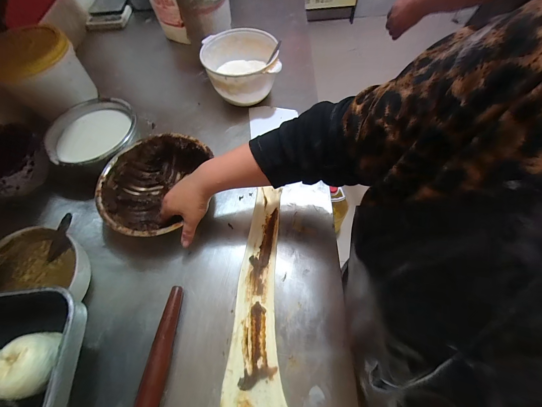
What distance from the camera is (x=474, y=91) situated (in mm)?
162

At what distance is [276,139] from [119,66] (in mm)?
875

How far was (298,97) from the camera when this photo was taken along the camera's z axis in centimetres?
67.6

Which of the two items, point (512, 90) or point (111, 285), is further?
point (111, 285)

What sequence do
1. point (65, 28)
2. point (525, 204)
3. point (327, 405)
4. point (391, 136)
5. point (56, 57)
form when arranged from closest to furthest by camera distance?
point (525, 204) < point (391, 136) < point (327, 405) < point (56, 57) < point (65, 28)

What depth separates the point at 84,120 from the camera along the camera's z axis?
22.20 inches

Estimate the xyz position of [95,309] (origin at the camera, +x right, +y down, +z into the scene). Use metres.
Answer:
(-0.307, 0.184, 0.420)

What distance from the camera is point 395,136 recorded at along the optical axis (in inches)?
8.68

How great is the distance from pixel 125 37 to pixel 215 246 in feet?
3.195

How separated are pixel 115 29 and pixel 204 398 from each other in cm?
123.7

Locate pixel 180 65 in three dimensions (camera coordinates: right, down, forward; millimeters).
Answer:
(-301, -458, 796)

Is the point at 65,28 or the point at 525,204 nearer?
the point at 525,204

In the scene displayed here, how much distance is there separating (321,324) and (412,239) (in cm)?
25.5

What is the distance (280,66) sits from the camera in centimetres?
55.0

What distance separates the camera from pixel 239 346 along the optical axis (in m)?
0.389

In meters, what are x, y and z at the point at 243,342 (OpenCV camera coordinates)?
(-0.045, 0.227, 0.392)

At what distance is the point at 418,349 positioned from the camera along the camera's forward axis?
19.3 centimetres

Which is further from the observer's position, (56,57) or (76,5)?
(76,5)

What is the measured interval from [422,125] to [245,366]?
401 millimetres

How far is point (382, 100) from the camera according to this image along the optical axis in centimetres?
22.7

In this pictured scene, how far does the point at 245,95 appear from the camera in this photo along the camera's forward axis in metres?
0.593

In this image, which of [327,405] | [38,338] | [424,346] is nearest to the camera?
[424,346]

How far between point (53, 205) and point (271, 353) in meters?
0.574
